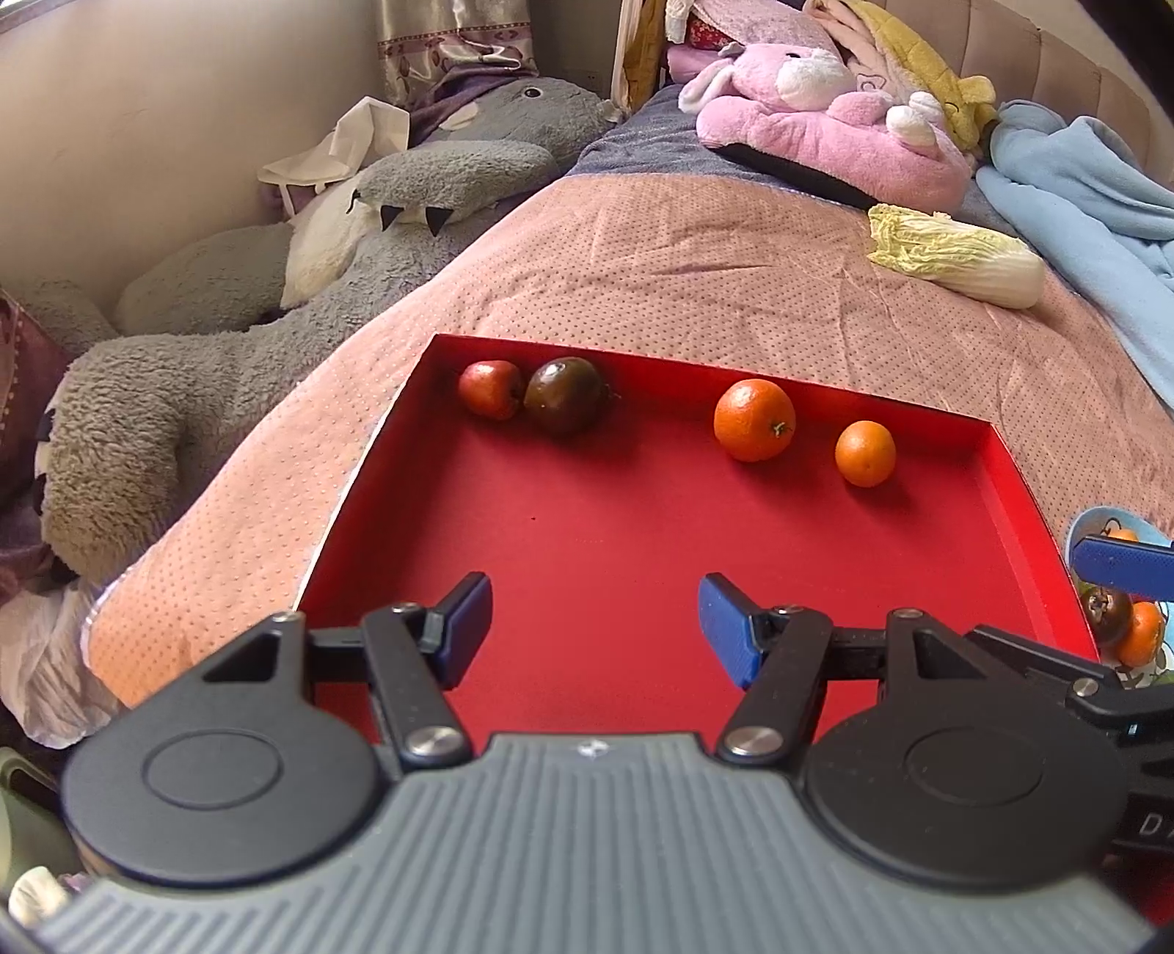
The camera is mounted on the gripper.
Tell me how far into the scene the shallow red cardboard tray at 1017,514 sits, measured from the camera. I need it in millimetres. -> 238 millimetres
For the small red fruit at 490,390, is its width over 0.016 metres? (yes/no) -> Yes
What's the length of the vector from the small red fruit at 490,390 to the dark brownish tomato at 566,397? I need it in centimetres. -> 3.7 centimetres
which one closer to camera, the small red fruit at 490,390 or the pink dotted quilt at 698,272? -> The small red fruit
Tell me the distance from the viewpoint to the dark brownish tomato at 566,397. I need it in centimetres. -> 24.8 centimetres
